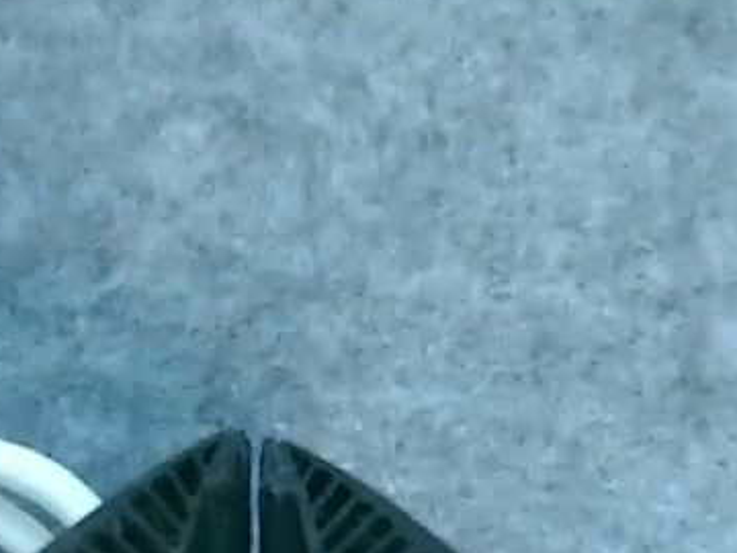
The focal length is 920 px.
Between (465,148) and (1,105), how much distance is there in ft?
0.235

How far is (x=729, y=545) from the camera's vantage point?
13.3cm

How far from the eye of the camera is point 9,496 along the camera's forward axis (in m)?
0.129

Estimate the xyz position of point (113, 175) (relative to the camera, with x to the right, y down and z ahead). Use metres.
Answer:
(-0.039, -0.015, 0.139)

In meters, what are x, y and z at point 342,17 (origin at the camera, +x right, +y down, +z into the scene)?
(-0.004, -0.040, 0.143)

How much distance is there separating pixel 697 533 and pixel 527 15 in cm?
8.0

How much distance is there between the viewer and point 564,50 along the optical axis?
0.468 ft

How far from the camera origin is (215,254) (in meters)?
0.137

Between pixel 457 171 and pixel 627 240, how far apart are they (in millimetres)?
27

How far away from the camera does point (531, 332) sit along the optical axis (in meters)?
0.136

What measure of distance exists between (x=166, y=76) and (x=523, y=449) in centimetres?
7.7

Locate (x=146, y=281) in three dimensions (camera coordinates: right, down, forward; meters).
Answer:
(-0.033, 0.001, 0.136)

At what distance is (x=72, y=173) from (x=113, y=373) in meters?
0.031

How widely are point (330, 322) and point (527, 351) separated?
29 mm

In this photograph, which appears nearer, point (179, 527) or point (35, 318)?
point (179, 527)

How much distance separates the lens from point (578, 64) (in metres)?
0.142

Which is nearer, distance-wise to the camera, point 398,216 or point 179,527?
point 179,527

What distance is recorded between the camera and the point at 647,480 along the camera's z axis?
0.439ft

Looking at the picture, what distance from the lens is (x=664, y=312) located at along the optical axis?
5.40 inches

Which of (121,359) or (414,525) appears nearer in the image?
(414,525)

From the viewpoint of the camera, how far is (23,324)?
5.32 inches
